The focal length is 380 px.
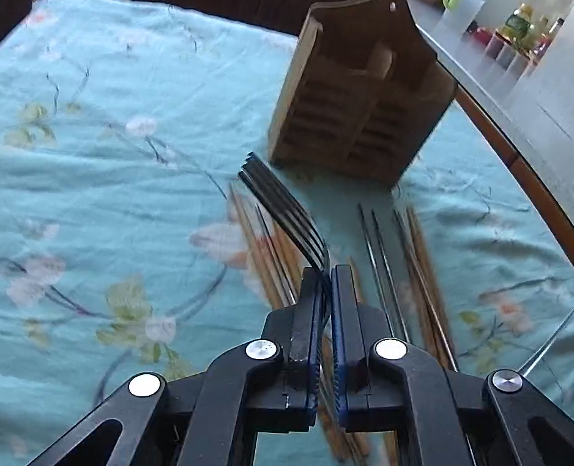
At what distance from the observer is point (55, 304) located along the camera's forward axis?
199 millimetres

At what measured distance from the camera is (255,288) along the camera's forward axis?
26.3 cm

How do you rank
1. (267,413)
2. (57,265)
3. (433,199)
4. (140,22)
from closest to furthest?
1. (267,413)
2. (57,265)
3. (433,199)
4. (140,22)

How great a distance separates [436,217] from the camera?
0.386 meters

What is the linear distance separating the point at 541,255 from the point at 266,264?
36.7 cm

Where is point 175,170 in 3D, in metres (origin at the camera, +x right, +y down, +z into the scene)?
(-0.094, -0.050, 0.306)

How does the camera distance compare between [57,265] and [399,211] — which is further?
[399,211]

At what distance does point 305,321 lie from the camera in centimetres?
9.0

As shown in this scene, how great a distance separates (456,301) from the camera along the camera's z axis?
0.317 metres

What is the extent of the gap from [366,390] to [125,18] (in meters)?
0.568

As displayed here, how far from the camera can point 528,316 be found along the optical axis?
331mm

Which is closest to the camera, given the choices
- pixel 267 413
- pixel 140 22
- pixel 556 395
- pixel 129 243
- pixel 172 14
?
pixel 267 413

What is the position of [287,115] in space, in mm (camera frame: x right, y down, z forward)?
(-1, -101, 318)

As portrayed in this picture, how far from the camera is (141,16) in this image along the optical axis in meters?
0.468

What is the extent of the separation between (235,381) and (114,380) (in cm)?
15.7

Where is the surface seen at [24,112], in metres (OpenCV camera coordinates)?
(-0.251, -0.101, 0.279)

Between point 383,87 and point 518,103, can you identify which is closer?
point 383,87

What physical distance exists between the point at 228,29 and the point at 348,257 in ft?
1.395

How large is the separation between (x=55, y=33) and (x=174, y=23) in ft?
0.607

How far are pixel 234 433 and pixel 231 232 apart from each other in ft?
0.775

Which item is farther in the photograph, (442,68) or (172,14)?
(172,14)

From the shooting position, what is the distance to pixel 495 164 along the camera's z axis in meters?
0.546

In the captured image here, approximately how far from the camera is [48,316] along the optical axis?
19.2 centimetres
